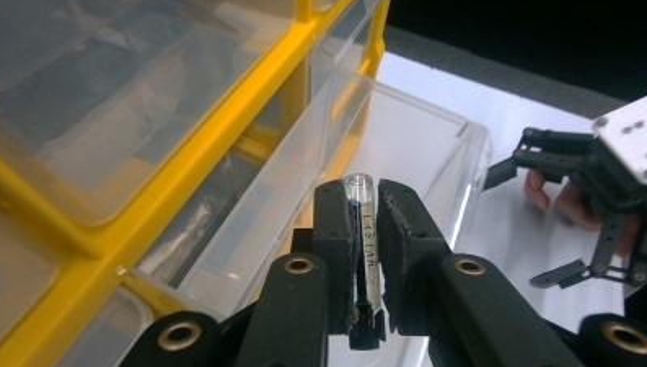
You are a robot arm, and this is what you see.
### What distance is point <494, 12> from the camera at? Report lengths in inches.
54 in.

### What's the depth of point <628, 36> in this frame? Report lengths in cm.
122 cm.

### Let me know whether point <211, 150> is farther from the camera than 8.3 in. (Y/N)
N.

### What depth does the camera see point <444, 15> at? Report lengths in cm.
145 cm.

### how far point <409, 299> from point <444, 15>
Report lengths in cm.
162 cm.

